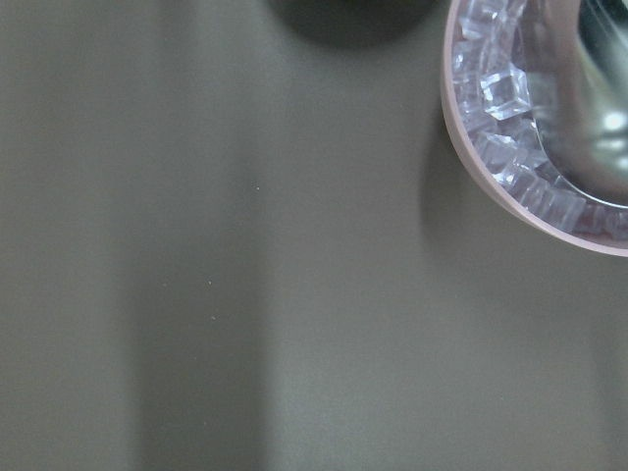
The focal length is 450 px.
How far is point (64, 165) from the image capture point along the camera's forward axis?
12.88 inches

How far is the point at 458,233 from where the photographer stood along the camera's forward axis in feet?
1.05

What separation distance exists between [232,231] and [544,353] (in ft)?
0.78

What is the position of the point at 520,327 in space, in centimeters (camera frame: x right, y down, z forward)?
(14.4, 6.6, 31.9)

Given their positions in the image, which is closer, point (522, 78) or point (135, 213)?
point (522, 78)

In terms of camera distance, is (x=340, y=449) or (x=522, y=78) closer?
(x=522, y=78)

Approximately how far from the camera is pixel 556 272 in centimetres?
31.9

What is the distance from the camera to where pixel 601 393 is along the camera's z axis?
31.7 cm

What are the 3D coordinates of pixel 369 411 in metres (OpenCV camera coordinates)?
(0.038, 0.125, 0.319)

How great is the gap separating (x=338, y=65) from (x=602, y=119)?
6.76 inches

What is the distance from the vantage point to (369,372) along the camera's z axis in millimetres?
320

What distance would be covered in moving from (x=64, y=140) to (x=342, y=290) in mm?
228

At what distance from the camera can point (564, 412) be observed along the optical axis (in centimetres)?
31.8

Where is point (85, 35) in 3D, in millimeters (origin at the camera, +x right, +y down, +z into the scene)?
(-166, -144, 328)

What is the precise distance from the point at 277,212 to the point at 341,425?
0.16 meters

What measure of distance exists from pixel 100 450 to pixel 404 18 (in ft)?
1.24

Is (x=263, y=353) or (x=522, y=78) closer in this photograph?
(x=522, y=78)

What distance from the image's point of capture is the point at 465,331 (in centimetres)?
31.9

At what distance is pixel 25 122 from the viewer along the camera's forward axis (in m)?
0.33

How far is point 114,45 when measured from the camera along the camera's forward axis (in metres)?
0.33

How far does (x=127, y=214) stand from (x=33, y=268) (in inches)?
3.07
